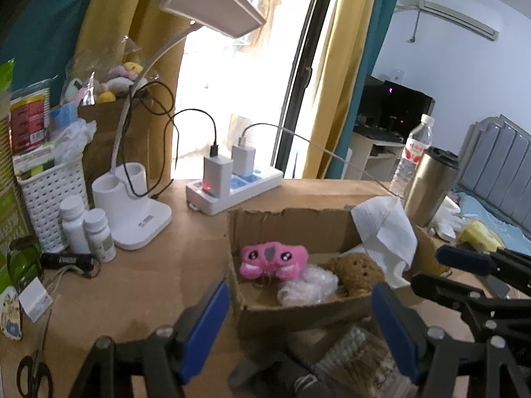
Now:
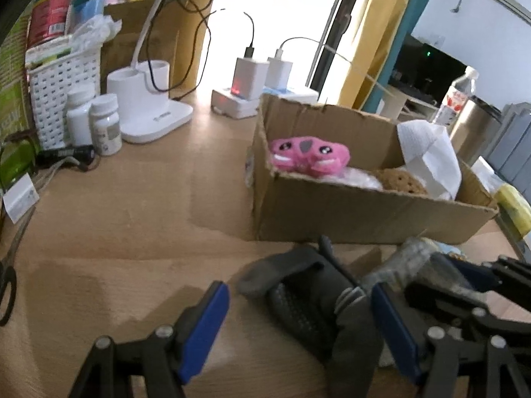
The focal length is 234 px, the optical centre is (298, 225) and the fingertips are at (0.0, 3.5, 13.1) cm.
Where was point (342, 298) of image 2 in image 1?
[297, 383]
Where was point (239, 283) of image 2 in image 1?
[227, 379]
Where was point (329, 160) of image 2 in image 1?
[289, 266]
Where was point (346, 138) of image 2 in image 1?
[305, 234]
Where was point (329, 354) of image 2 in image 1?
out of view
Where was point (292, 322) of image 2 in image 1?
out of view
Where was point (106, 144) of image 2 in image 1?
[102, 254]
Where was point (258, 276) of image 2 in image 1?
[240, 373]
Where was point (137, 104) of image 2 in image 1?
[122, 211]
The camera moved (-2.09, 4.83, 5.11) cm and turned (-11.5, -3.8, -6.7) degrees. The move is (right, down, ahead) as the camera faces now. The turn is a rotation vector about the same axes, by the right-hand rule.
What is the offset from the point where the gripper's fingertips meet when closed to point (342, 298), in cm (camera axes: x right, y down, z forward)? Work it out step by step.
Same point in image 1: (297, 383)
Lens distortion: too large to triangulate
Estimated depth ~ 11.1 cm
Right of the camera ~ 2.2 cm
Down from the camera ~ 3.6 cm
Offset = (right, down, depth) - fingertips = (2.2, 3.6, 11.1) - (0.0, 3.5, 13.1) = (2.2, 0.1, -2.0) cm
Is that point where the fingertips would close? maybe
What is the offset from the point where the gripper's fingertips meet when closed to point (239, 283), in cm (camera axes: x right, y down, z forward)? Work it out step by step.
Same point in image 1: (227, 379)
Lens distortion: too large to triangulate
Estimated depth ~ 13.7 cm
Right of the camera ~ -3.6 cm
Down from the camera ~ 3.5 cm
Offset = (right, down, depth) - fingertips = (-3.6, 3.5, 13.7) - (0.0, 3.5, 13.1) = (-3.6, 0.0, 0.6) cm
Is that point where the fingertips would close? maybe
